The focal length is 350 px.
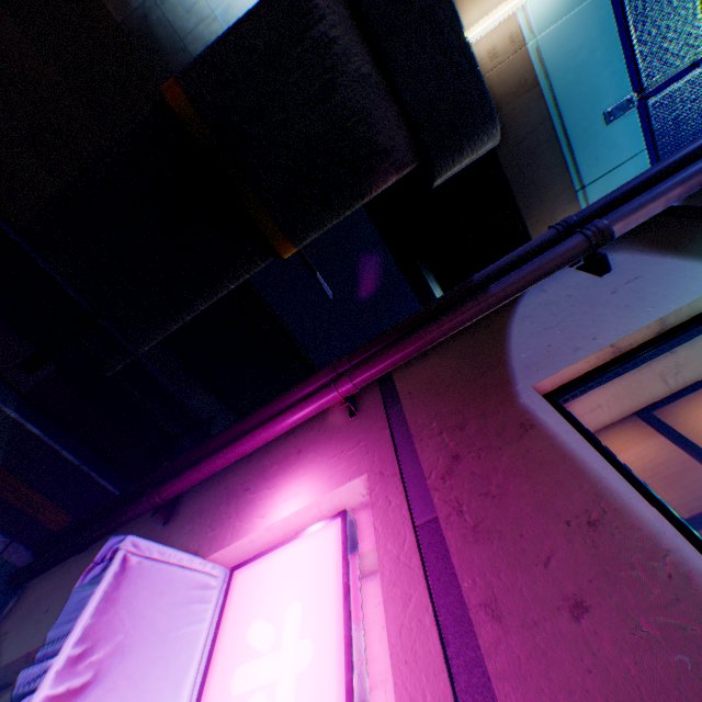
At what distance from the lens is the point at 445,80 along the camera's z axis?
5648 mm

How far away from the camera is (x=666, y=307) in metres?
2.34

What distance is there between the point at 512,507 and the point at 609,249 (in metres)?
2.69

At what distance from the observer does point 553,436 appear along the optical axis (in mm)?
2070

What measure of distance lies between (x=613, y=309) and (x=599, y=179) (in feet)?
20.8

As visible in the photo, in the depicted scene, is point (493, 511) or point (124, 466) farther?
point (124, 466)

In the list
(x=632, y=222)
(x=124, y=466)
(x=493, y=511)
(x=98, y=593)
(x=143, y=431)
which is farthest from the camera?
(x=124, y=466)

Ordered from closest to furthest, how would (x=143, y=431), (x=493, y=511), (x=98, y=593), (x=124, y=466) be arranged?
(x=493, y=511) < (x=98, y=593) < (x=143, y=431) < (x=124, y=466)

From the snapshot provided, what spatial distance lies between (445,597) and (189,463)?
136 inches

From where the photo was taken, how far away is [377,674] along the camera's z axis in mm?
2115

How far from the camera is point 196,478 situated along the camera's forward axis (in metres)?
3.78

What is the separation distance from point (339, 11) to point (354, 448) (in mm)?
6373

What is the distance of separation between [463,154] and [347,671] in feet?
23.0

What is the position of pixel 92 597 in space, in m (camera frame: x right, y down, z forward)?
(-1.81, 1.73, 2.46)

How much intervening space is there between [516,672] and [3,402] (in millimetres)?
7705

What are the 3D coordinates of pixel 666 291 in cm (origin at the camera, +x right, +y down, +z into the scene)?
(220, -42, 245)

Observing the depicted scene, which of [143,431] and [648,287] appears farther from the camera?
[143,431]

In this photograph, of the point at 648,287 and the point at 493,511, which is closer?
the point at 493,511

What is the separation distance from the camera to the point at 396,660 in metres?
1.63

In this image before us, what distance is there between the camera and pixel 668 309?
231cm

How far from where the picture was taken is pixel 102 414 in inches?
248

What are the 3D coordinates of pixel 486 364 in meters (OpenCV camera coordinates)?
(1.13, 0.11, 2.94)

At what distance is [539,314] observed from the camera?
3066 mm
